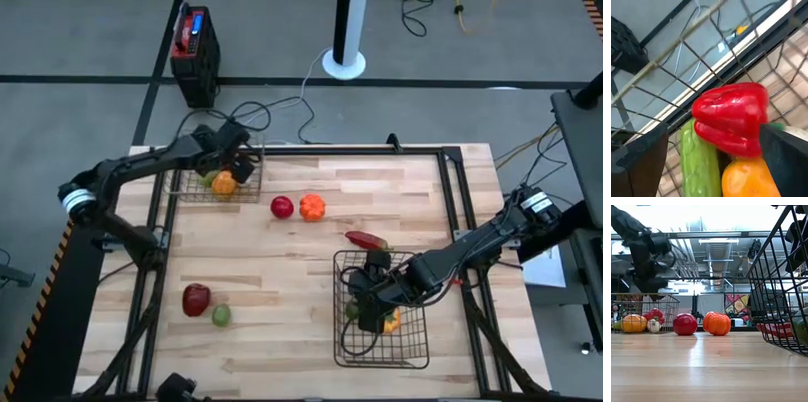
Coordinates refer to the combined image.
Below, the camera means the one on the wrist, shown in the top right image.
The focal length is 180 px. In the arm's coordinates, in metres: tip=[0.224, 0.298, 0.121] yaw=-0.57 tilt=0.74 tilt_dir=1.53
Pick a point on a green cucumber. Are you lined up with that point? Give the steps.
Green cucumber: pixel (698, 161)
Spot straight below the gripper: (735, 136)
Gap right in the image ≈ -0.047 m
Gap up in the image ≈ -0.023 m
Image right, in the arm's axes = (cos(yaw), sin(yaw)) = (cos(-0.57), sin(-0.57)) = (0.842, -0.540)
Image up, in the arm's axes = (-sin(yaw), cos(yaw)) = (0.540, 0.842)
Move = gap right × image right + gap up × image up = -0.047 × (0.842, -0.540) + (-0.023) × (0.540, 0.842) = (-0.052, 0.006) m
Target = tip + move = (0.224, 0.298) + (-0.052, 0.006) = (0.172, 0.304) m
Distance to move = √((-0.052)² + 0.006²) = 0.052 m
Lined up (within 0.02 m)? 0.052 ≥ 0.02, so no
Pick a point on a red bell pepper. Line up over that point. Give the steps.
Red bell pepper: pixel (732, 117)
Spot straight below the gripper: (735, 136)
Gap right in the image ≈ 0.001 m
Gap up in the image ≈ 0.015 m
Image right, in the arm's axes = (cos(yaw), sin(yaw)) = (cos(-0.57), sin(-0.57)) = (0.842, -0.540)
Image up, in the arm's axes = (-sin(yaw), cos(yaw)) = (0.540, 0.842)
Move = gap right × image right + gap up × image up = 0.001 × (0.842, -0.540) + 0.015 × (0.540, 0.842) = (0.009, 0.012) m
Target = tip + move = (0.224, 0.298) + (0.009, 0.012) = (0.233, 0.310) m
Distance to move = √(0.009² + 0.012²) = 0.015 m
Already lined up (within 0.02 m)? 0.015 < 0.02, so yes
